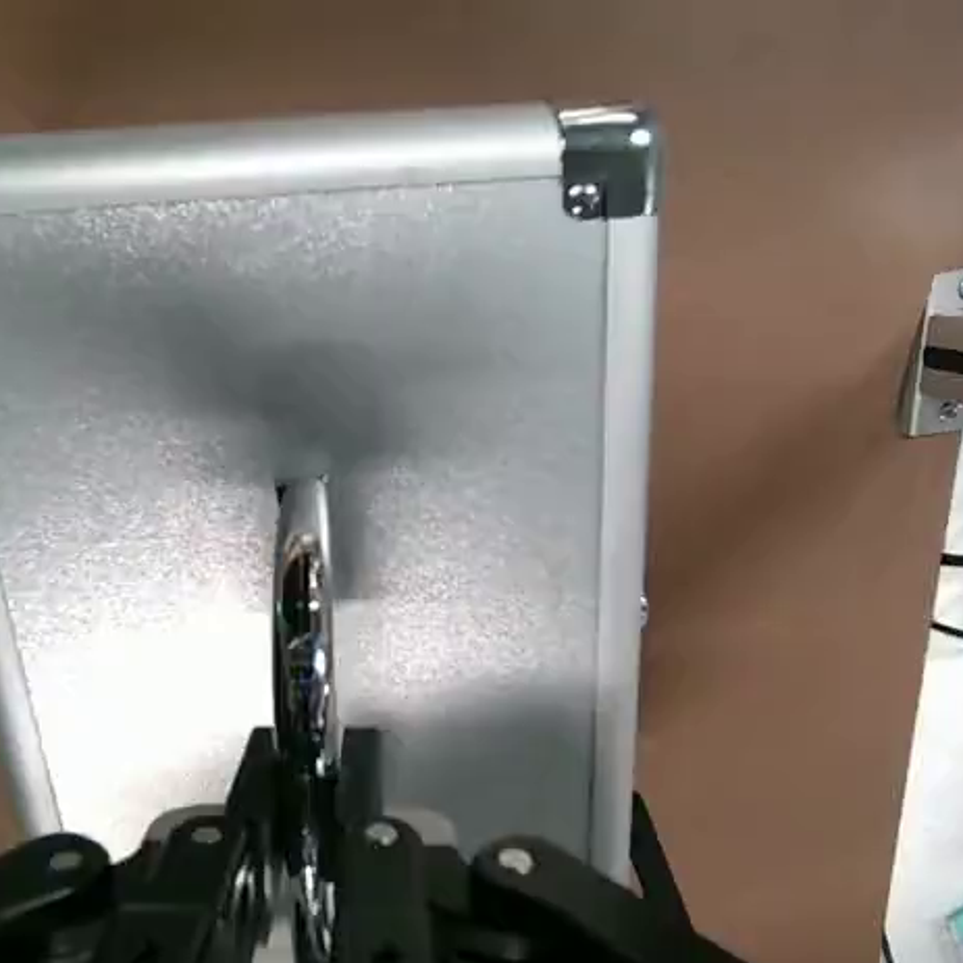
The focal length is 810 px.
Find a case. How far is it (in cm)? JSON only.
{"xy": [152, 323], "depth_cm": 15.2}
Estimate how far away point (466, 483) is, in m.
0.175
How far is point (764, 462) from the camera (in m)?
0.386
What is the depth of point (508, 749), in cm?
19.7
